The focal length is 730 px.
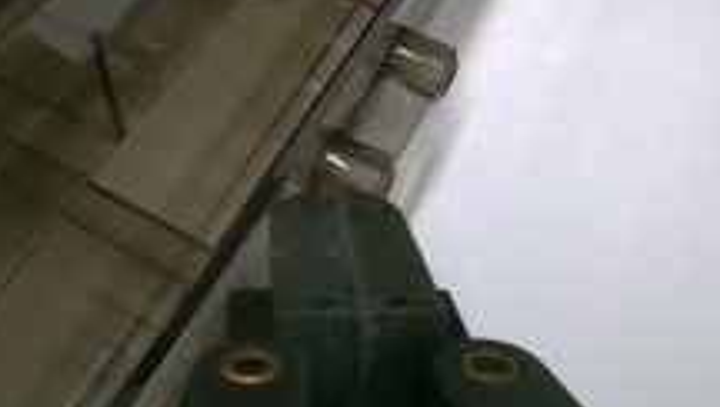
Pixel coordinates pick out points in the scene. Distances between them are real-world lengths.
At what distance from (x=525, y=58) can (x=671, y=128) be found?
32 mm

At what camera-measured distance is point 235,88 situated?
0.14 meters

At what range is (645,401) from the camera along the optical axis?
0.12 m

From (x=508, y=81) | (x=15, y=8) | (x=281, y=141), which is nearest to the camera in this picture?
(x=15, y=8)

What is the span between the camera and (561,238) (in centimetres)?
13.6

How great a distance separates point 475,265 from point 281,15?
0.217ft

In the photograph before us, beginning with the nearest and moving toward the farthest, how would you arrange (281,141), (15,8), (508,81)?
(15,8) → (281,141) → (508,81)

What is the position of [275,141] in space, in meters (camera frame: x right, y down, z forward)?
(-0.016, -0.011, 0.132)

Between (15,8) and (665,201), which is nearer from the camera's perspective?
(15,8)

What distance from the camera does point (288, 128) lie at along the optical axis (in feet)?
0.44

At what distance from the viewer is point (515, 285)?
0.425 feet

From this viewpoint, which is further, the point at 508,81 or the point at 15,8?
the point at 508,81

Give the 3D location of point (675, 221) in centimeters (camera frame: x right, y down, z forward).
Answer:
(5.7, 0.3, 14.2)

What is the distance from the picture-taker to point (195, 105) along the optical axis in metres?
0.14

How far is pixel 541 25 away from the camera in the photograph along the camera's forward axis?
0.16 meters

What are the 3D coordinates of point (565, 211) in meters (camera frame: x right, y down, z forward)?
(0.037, 0.002, 0.138)

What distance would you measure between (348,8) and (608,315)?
7.9 cm

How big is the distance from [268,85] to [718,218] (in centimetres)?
8.8

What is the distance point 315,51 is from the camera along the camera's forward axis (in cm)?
14.7

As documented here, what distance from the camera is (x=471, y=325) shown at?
12.4 centimetres

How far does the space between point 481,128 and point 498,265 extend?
29 mm

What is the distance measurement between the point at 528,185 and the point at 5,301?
94 millimetres
